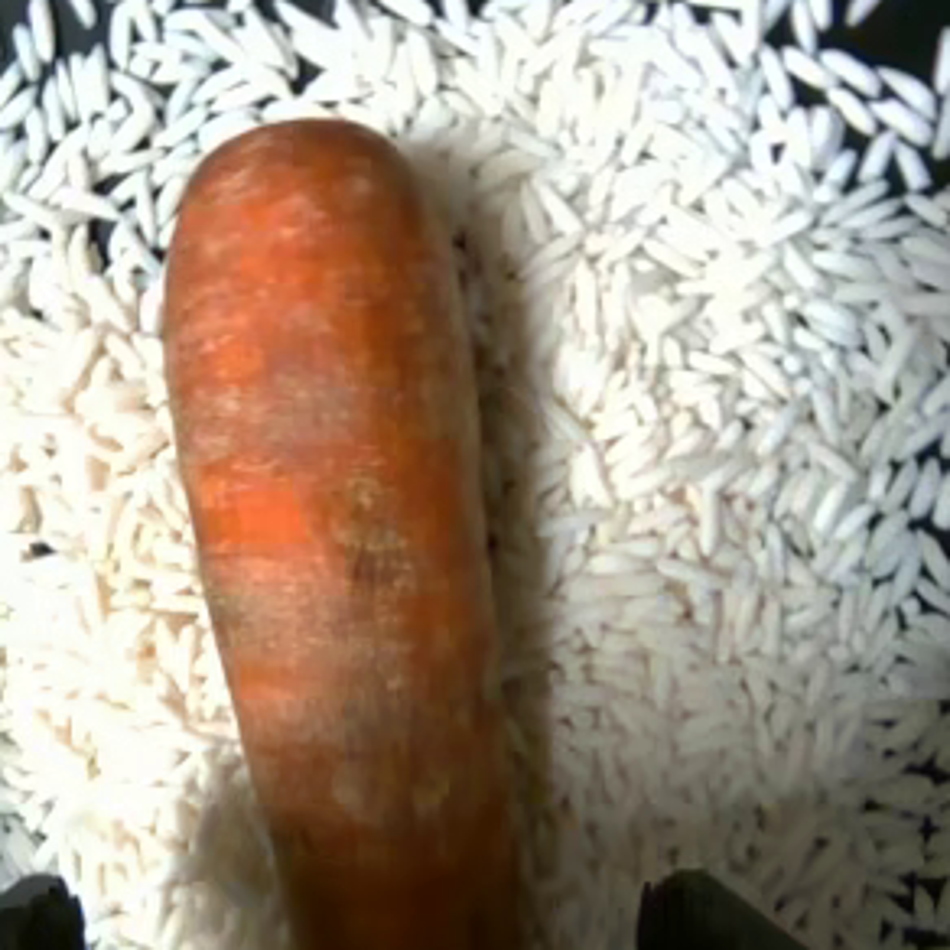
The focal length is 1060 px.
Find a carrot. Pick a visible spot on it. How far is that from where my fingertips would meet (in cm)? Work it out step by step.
Where the fingertips would meet: at (341, 932), depth ≈ 9.5 cm
Carrot: at (313, 291), depth ≈ 8.4 cm
Forward = object depth − fingertip depth = 8.4 − 9.5 = -1.1 cm
Right of the fingertips ≈ -0.2 cm
Down from the fingertips ≈ -5.5 cm
Distance = √(forward² + right² + down²) = √((-1.1)² + (-0.2)² + (-5.5)²) = 5.6 cm
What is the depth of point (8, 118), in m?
0.111
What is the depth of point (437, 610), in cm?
8.9
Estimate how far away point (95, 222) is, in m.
0.111
